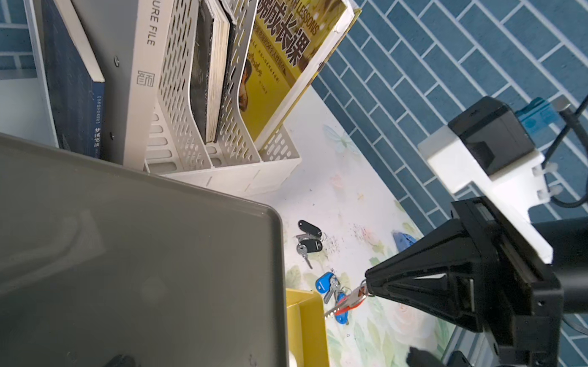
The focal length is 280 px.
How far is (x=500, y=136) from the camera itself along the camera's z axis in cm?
16.6

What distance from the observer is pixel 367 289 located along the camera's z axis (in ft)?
0.781

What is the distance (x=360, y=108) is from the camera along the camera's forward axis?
2.582ft

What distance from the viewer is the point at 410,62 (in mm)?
686

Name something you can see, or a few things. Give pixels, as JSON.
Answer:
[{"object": "red-tagged key", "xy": [346, 306]}]

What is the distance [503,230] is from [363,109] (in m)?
0.623

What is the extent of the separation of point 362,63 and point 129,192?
70.7cm

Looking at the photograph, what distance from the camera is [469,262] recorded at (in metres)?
0.194

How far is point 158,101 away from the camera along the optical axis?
19.30 inches

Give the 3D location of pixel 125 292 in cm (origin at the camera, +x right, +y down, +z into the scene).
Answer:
(-9.1, 5.5, 14.2)

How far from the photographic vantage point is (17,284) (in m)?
0.121

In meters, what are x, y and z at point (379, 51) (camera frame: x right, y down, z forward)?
(0.203, -0.298, 0.721)

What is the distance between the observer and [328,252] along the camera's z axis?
521 millimetres

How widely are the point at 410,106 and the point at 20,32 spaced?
2.427ft

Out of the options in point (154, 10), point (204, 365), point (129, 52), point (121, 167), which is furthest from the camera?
point (129, 52)

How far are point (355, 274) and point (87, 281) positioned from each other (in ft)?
1.521

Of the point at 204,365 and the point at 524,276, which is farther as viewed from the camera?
the point at 524,276

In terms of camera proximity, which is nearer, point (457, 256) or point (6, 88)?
point (457, 256)
